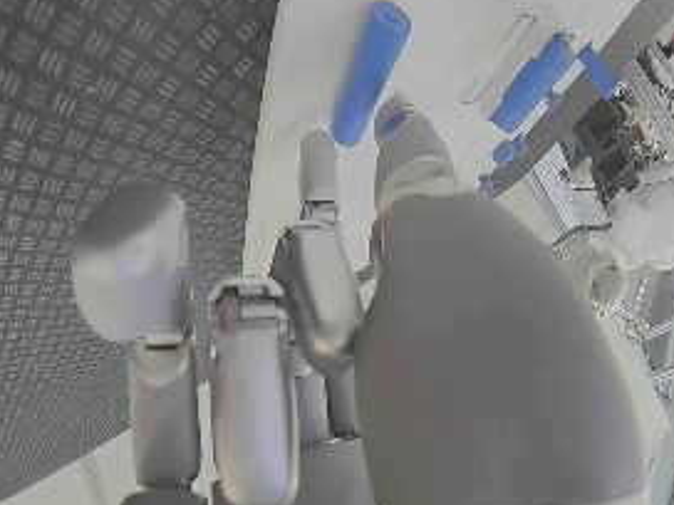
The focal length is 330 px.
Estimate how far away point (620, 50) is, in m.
0.399
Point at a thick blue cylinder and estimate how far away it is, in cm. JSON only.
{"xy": [387, 28], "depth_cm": 9.9}
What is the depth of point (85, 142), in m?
0.075
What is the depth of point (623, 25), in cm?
31.3
